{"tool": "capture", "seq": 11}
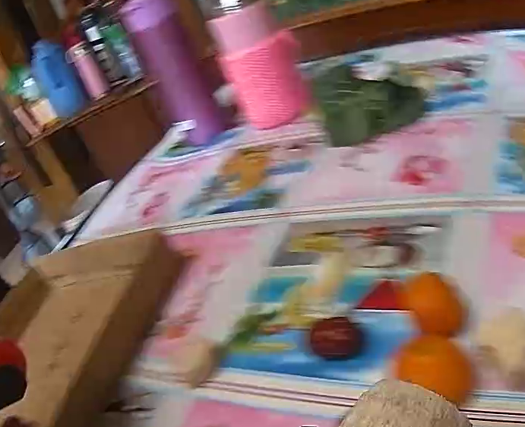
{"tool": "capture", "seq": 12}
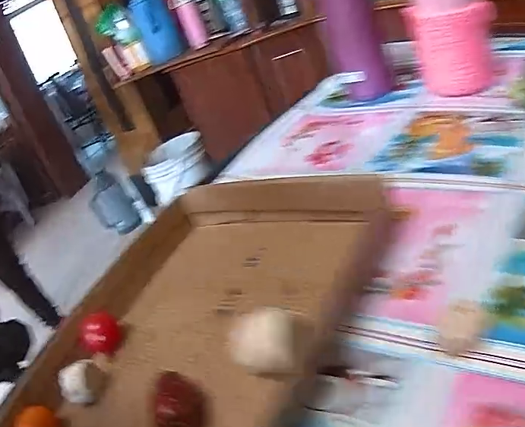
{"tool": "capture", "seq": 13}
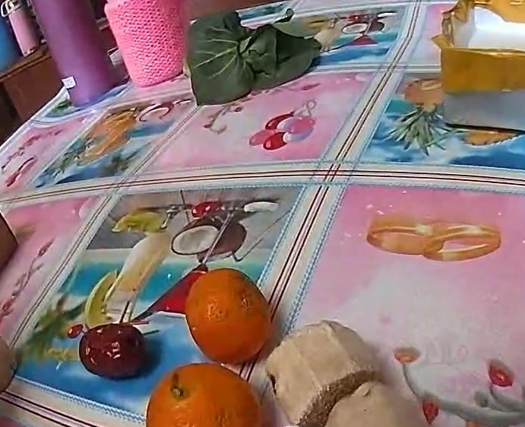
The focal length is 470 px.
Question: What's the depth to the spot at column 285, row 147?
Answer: 26.9 centimetres.

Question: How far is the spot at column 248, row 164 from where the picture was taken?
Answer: 26.7 centimetres.

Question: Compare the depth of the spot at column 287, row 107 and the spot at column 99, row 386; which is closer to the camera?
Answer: The spot at column 99, row 386.

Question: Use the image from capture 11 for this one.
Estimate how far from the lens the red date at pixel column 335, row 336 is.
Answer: 22.0 centimetres.

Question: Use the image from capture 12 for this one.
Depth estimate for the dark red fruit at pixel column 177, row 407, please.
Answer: 22.6 centimetres.

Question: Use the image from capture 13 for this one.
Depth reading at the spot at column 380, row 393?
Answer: 11.1 centimetres.

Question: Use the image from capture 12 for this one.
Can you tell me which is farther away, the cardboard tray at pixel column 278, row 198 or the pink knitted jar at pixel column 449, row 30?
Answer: The pink knitted jar.

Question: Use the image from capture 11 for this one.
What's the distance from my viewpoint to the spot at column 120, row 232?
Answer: 49.2 centimetres.

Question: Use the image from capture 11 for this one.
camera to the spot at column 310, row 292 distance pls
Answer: 27.8 centimetres.

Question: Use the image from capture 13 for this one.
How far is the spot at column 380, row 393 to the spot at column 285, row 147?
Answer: 18.0 centimetres.

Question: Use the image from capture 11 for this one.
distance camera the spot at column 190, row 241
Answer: 39.9 centimetres.

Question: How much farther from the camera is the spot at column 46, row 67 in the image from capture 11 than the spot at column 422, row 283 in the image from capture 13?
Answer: 155.6 centimetres.

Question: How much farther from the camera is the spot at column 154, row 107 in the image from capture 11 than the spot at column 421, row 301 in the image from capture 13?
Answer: 145.8 centimetres.

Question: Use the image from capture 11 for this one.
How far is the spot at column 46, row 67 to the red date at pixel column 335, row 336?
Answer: 190.0 centimetres.

